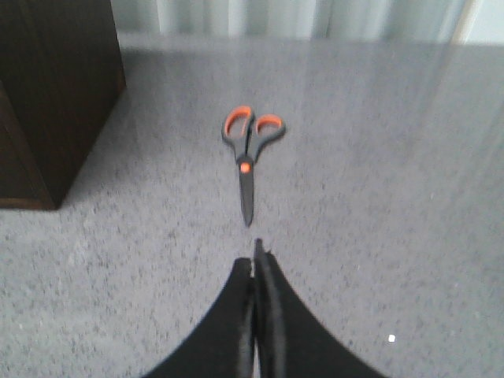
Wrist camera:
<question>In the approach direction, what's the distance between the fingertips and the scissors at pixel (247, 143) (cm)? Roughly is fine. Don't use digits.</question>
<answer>Thirty-five centimetres</answer>
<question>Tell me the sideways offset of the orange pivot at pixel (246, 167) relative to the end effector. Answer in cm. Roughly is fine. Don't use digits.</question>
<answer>One centimetre left</answer>
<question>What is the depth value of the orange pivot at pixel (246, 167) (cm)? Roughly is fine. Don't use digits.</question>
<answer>Forty-two centimetres</answer>
